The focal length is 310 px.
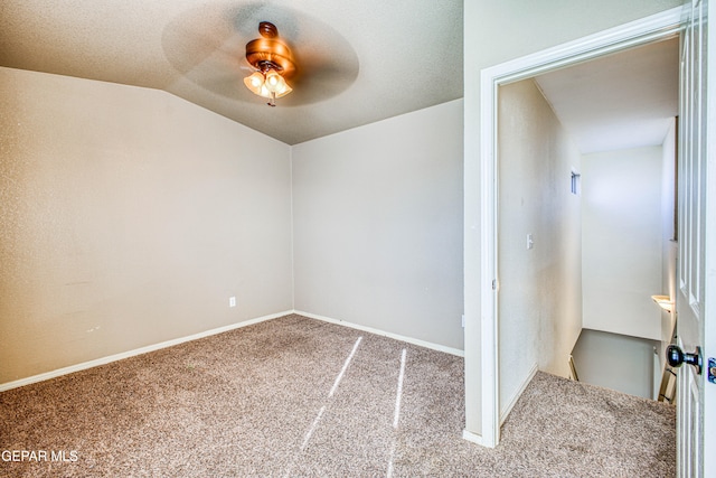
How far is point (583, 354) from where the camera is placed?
4910 millimetres

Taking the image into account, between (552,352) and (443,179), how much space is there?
6.84 feet

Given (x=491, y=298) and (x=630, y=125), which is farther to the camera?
(x=630, y=125)

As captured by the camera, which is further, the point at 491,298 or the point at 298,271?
the point at 298,271

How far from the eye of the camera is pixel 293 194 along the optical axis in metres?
4.45

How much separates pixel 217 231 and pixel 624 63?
4.00 metres

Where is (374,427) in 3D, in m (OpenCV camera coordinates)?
(0.10, 1.14, 1.89)

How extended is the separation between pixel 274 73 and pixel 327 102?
1.01 metres

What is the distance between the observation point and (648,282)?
14.4 feet

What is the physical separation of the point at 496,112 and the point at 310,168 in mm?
2948

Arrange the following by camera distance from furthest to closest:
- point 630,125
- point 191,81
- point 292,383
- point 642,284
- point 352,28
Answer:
point 642,284 > point 630,125 > point 191,81 > point 292,383 > point 352,28

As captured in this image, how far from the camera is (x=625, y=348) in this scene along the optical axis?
4.70 m

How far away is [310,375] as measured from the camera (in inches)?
101

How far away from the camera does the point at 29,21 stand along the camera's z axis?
6.59 ft

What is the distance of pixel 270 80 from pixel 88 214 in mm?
2110

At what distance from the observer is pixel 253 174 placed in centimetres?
402

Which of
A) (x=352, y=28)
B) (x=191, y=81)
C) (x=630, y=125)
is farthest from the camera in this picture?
(x=630, y=125)

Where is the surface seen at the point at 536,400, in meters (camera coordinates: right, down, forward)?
(1.24, 1.12, 2.16)

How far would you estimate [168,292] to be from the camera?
3.28 m

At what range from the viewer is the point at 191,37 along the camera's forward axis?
7.38 ft

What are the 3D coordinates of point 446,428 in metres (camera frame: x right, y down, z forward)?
(0.53, 1.13, 1.86)

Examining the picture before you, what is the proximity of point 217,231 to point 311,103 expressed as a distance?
71.6 inches

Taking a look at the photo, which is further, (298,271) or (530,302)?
(298,271)
